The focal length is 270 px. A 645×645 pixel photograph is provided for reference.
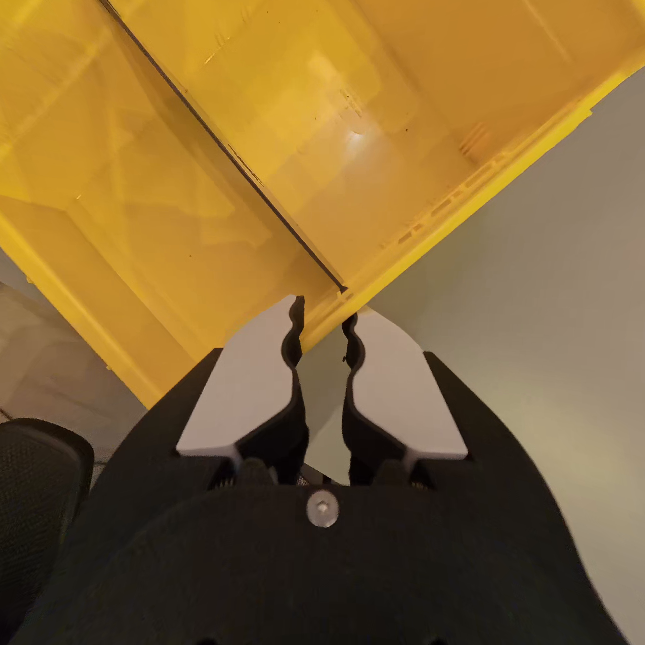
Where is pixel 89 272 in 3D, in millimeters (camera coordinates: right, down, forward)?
(-166, -35, 193)

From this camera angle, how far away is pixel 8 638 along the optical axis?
0.580ft

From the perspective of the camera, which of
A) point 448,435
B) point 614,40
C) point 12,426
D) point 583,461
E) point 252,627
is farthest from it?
point 583,461

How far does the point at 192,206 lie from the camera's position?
0.206 metres

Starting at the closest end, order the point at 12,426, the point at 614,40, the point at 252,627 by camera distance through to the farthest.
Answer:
the point at 252,627 < the point at 614,40 < the point at 12,426

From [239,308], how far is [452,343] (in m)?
0.170

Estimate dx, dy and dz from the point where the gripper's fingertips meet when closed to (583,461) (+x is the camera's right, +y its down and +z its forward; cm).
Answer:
(20.7, 12.1, 7.2)

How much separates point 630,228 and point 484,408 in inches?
9.11

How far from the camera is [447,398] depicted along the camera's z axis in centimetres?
7.6

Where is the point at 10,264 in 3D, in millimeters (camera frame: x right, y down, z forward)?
(-260, -48, 225)

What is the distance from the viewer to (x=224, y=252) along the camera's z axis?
209 millimetres

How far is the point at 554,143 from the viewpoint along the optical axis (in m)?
0.102

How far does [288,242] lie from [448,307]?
0.133 m

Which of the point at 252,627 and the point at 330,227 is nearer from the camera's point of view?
the point at 252,627

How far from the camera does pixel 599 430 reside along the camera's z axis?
21.2 centimetres

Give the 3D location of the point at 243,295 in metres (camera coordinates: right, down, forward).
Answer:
(-0.062, -0.021, 0.213)

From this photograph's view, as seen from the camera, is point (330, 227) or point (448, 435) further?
point (330, 227)

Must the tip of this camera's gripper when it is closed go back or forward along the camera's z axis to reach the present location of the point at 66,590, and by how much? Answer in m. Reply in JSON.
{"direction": "back", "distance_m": 0.101}

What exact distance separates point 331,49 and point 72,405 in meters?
0.377

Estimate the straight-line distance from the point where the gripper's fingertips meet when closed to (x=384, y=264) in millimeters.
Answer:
38

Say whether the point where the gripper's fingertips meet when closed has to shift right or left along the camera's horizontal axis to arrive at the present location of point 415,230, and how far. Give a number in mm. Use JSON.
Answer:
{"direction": "right", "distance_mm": 48}

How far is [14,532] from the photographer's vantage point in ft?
0.565

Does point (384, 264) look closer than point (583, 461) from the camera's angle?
Yes

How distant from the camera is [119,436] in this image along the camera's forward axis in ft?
0.972

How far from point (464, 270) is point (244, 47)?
22.3 cm

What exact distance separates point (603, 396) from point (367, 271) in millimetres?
216

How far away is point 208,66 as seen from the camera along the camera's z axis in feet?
0.626
